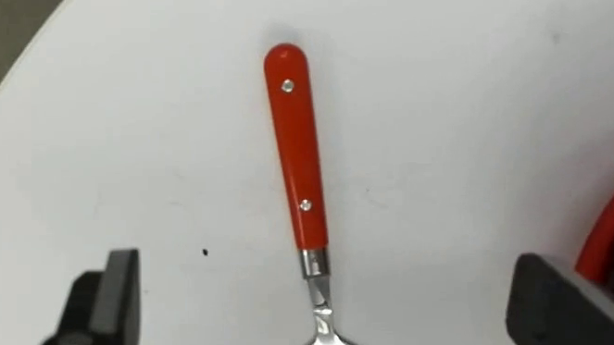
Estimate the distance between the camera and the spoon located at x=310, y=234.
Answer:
about 29.0cm
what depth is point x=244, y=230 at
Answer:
about 30.3cm
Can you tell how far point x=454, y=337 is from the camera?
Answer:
about 31.1cm
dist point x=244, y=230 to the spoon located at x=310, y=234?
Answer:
about 3.2cm
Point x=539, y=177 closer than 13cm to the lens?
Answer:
no
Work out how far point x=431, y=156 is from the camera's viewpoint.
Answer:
about 29.4cm
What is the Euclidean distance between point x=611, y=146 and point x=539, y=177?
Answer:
about 2.8cm
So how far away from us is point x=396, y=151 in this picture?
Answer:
about 29.4cm
